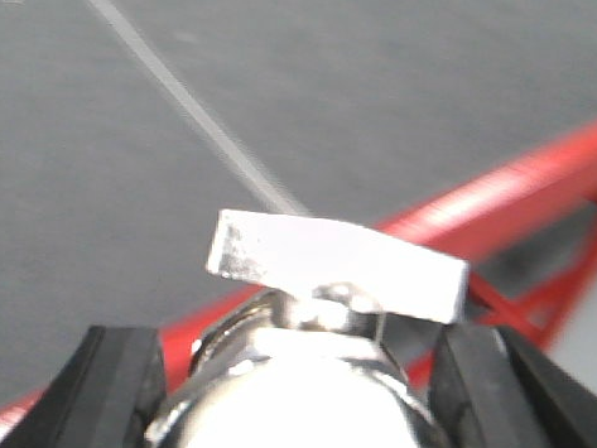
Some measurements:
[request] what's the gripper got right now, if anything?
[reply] It looks to be holding a shiny silver metal part with a flat tab on top.
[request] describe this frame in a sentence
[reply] A close-up of a shiny metal part with a flat tab between two dark gripper fingers, with a blurry red frame and a dark grey surface with a pale line behind it.
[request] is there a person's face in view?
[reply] No, there's no face in view.
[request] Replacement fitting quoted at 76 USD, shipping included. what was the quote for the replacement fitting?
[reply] 76 USD
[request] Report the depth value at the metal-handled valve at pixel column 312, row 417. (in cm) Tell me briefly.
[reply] Roughly 8.4 cm from the viewpoint.
